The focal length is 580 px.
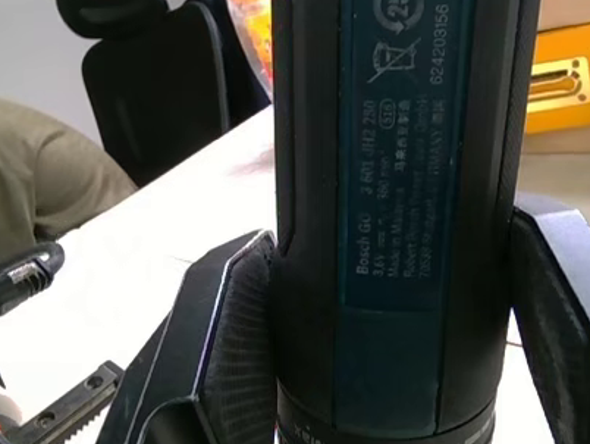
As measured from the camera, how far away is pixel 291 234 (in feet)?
0.260

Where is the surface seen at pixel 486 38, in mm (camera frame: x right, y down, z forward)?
(22, -21, 65)

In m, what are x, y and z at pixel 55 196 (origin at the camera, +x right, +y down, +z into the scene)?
(-0.388, -0.042, 0.960)

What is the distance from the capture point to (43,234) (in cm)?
95.1

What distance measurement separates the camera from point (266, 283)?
8.8 centimetres

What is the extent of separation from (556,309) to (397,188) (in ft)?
0.077

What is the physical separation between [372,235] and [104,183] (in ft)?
3.291

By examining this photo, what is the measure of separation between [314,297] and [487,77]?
3.7 centimetres

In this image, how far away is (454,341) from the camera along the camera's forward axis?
7.9 cm

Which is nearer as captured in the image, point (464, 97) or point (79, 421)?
point (464, 97)

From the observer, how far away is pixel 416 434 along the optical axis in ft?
0.275

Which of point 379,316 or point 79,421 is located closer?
point 379,316

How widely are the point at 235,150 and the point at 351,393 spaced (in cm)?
57.2

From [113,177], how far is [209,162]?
465mm

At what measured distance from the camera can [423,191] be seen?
0.070 meters

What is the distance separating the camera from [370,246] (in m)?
0.074

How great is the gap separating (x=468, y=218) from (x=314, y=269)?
0.021m

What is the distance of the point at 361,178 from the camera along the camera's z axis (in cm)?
7.1

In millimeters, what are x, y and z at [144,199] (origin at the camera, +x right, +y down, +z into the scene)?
(-153, -24, 601)

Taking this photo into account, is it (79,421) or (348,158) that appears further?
(79,421)

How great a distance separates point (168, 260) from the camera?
1.520ft
